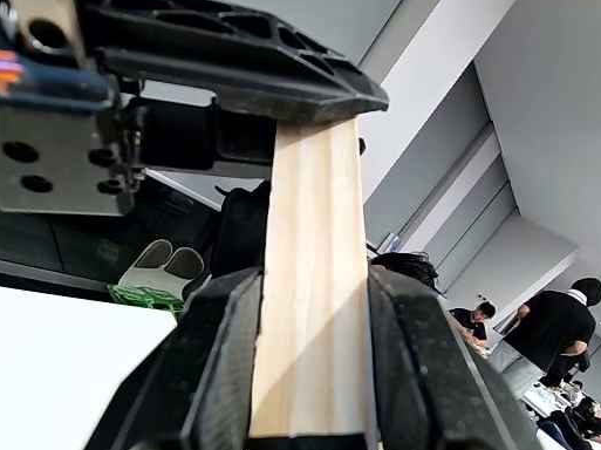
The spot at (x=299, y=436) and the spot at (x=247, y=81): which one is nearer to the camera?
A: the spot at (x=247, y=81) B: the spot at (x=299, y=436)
B
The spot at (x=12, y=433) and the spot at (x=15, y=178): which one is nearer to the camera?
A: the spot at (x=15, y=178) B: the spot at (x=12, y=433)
A
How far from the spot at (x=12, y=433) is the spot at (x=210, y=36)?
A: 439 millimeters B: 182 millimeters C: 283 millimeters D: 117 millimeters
A
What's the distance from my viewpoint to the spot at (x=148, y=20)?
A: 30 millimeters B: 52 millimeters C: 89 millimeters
C
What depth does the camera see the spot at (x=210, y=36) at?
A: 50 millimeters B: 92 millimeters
B
